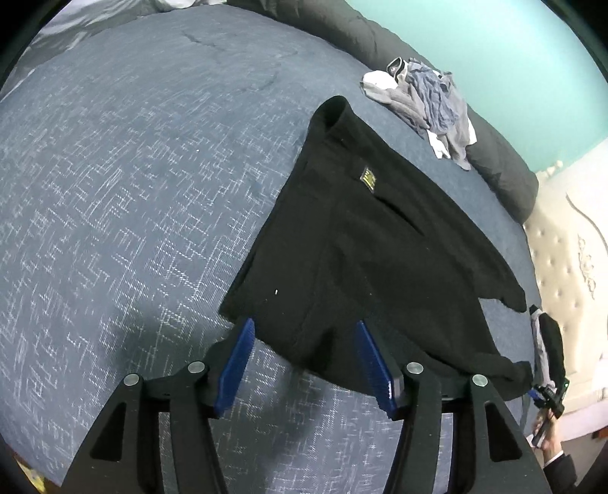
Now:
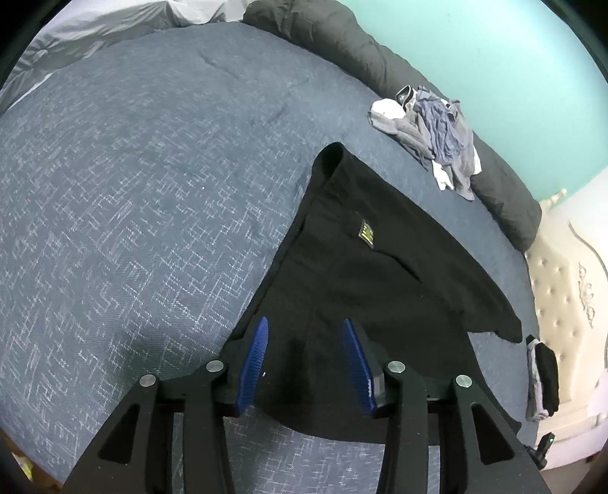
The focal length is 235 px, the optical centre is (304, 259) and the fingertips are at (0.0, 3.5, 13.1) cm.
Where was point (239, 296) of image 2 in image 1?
[242, 258]
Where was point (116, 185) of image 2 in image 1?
[105, 155]
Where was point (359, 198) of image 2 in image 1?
[365, 145]
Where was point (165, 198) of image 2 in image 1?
[157, 163]
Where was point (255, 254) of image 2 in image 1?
[257, 214]
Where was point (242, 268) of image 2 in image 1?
[244, 229]
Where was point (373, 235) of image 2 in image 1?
[375, 181]
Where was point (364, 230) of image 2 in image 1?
[366, 175]
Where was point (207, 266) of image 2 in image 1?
[205, 228]
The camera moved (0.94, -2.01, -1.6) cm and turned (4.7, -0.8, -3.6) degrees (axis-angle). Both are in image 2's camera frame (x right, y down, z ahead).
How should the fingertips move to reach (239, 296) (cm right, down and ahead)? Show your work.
In image 1: (242, 258)
Lens distortion: small
With the camera's turn undone = (242, 258) rotated by (-4.7, 0.8, 3.6) degrees = (245, 273)
Shift in y = 273 - 296 = -23 px
Pixels from centre = 273 - 259 = 14 px
Depth = (focal length * move down - pixels from centre * move ahead) / shift = (235 * (-2.01) - 14 * (-1.6)) / (-23) = (-472.35 - (-22.4)) / (-23) = -449.95 / (-23) = 19.6 cm
Right of the camera: about -5.6 cm
Down from the camera: about 3.2 cm
Offset = (right, down, depth) - fingertips = (-5.6, 3.2, 19.6) - (0.0, 3.5, 13.1) = (-5.6, -0.3, 6.5) cm
Between the fingers? no
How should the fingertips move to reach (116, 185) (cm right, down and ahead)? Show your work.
In image 1: (105, 155)
Lens distortion: too large to triangulate
Depth by eye: about 15.5 cm
Right of the camera: about -17.2 cm
Down from the camera: about -6.7 cm
Offset = (right, down, depth) - fingertips = (-17.2, -6.7, 15.5) - (0.0, 3.5, 13.1) = (-17.2, -10.2, 2.4) cm
Between the fingers? no
